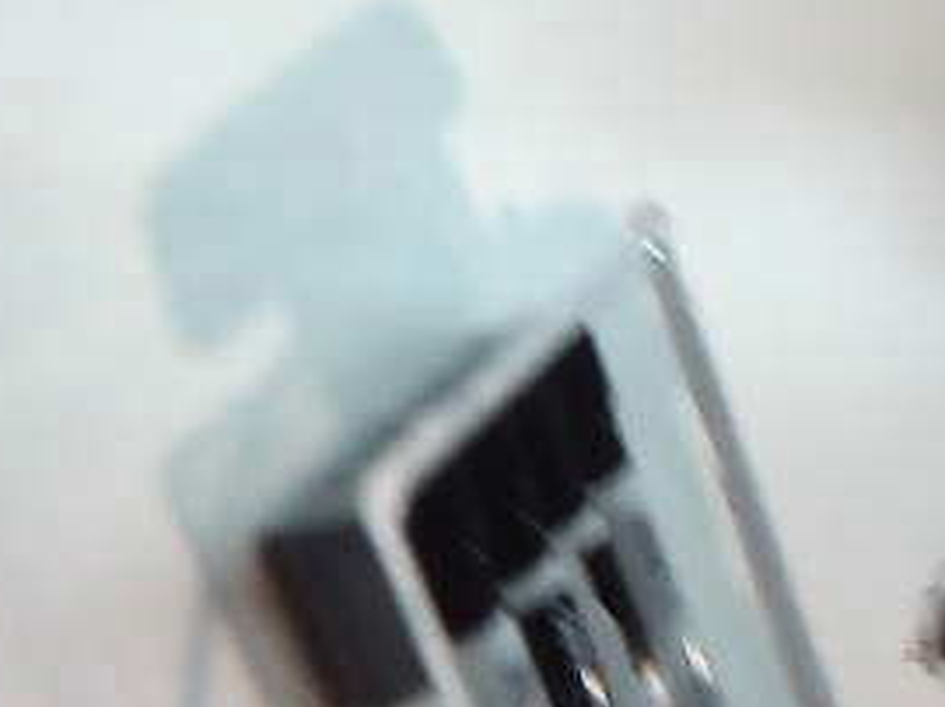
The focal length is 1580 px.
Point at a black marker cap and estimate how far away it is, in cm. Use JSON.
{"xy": [327, 568], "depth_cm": 22.3}
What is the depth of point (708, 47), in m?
0.376
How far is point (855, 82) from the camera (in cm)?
45.2
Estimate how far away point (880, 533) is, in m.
0.413
